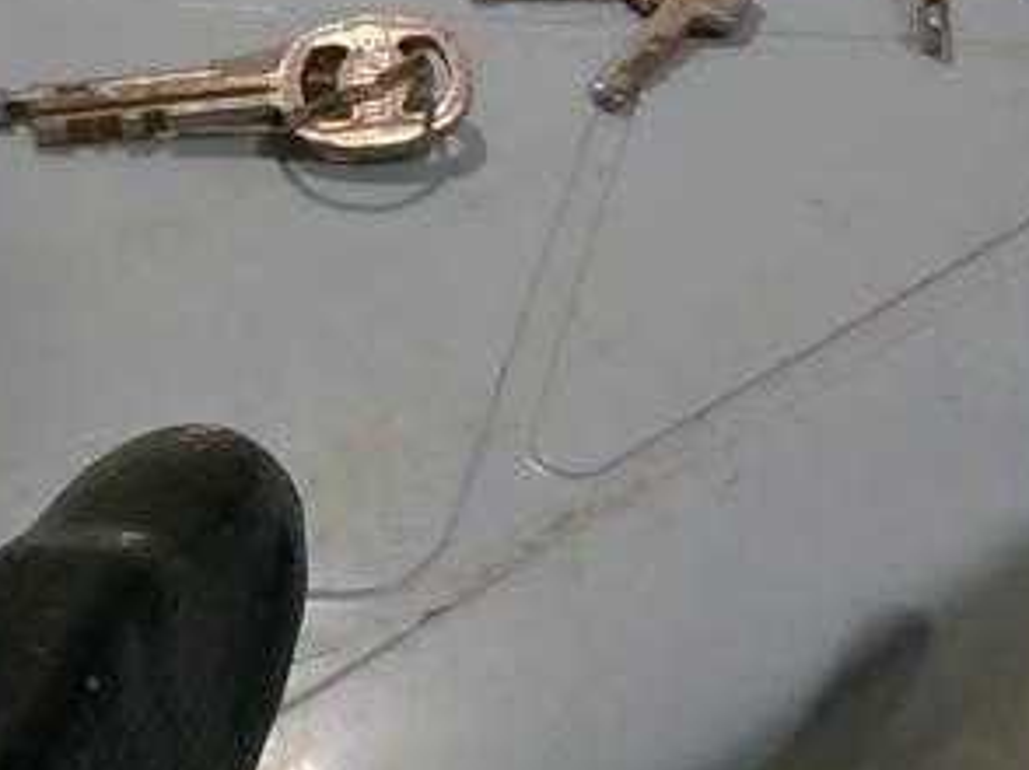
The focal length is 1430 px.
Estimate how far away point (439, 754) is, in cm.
12.3
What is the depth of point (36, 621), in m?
0.07
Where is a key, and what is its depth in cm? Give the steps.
Pixel: (365, 89)
Opposite edges: (1, 87), (470, 87)
Apparent span = 470 − 1 = 469 px
True span ≈ 6.4 cm
Distance from the camera = focal length × true span / apparent span = 1430 × 6.4 / 469 = 19.5 cm
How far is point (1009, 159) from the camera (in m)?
0.20
